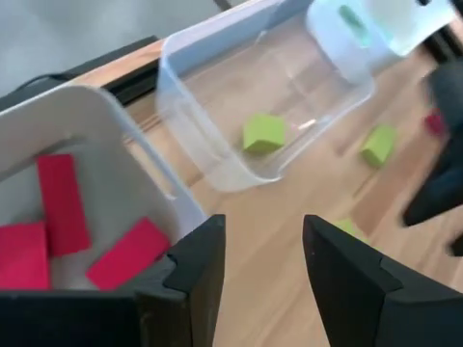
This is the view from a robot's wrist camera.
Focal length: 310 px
Input: Which of the yellow-green block @ 377,148 and the white bin @ 72,120 is the closer one to the gripper's fingertips?
Output: the white bin
Input: The long red block @ 19,239 stays put; if you carried the yellow-green block @ 377,148 there, would you move it right or left across the image?
Output: left
Input: Down or up: in the picture, where is the yellow-green block @ 377,148 compared with the long red block @ 19,239?
Output: up
Input: Is the yellow-green block @ 377,148 at a larger or smaller distance from the camera than the long red block @ 19,239? Say farther or closer.
Output: farther
